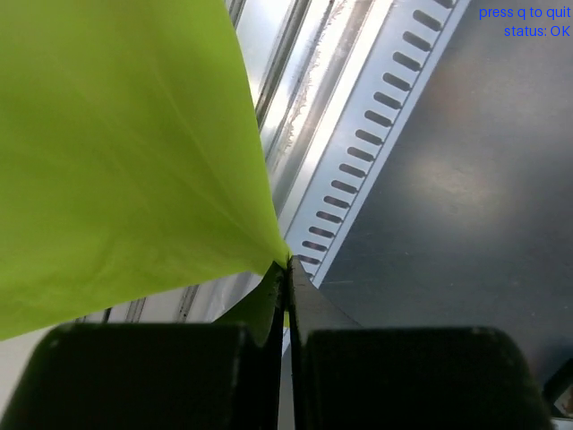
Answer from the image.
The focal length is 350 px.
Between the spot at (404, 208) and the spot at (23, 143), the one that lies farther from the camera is the spot at (404, 208).
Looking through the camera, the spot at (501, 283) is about 28.0 cm away.
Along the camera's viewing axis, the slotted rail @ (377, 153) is 21.0 cm out.
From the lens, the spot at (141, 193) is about 19.0 cm away.
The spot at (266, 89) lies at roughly 18.1 cm from the camera.
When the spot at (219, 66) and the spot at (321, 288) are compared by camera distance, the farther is the spot at (321, 288).
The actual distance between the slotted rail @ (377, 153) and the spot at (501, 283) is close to 16.9 cm.
